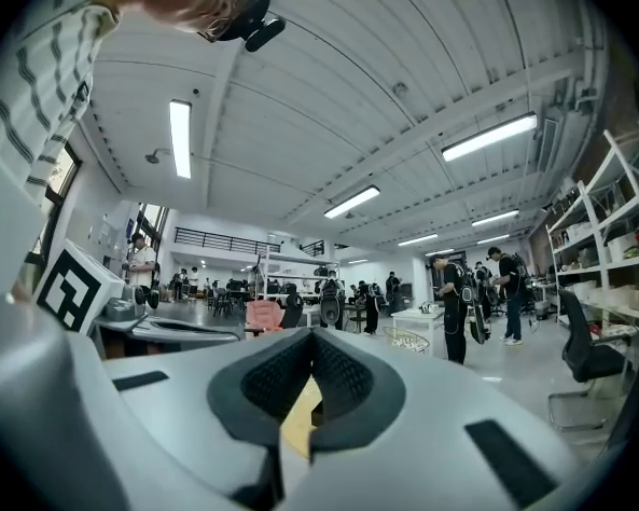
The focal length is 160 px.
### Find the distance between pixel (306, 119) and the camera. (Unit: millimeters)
Approximately 1448 mm.

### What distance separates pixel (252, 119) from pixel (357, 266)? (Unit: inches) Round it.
roughly 179 in

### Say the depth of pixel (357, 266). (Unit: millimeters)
Roughly 5075 mm.

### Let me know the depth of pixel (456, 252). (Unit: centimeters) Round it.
Its depth is about 447 cm.

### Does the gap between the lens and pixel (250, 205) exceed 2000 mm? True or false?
True

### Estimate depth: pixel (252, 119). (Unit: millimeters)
1389 mm, roughly.

